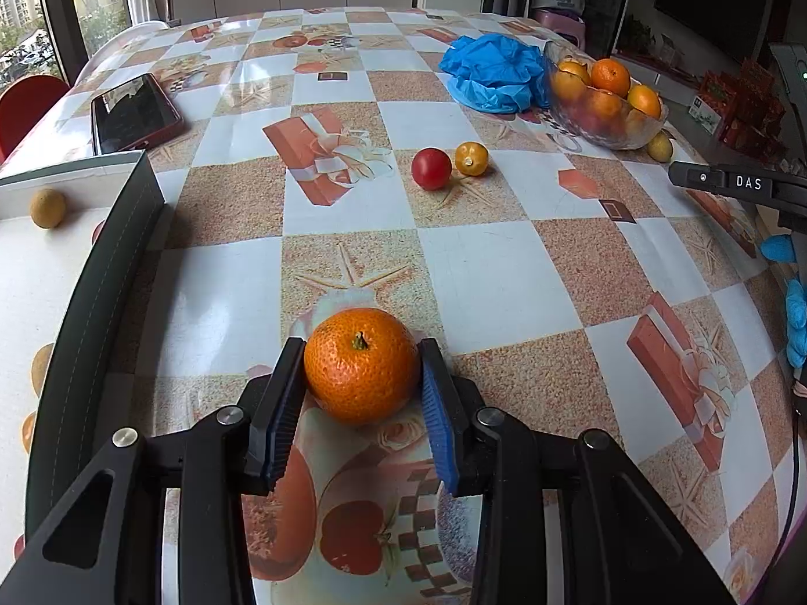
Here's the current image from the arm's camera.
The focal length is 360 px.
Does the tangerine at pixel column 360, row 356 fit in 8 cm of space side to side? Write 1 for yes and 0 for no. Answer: 1
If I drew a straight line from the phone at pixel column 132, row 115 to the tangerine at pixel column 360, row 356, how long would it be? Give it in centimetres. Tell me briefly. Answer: Estimated: 27.6 cm.
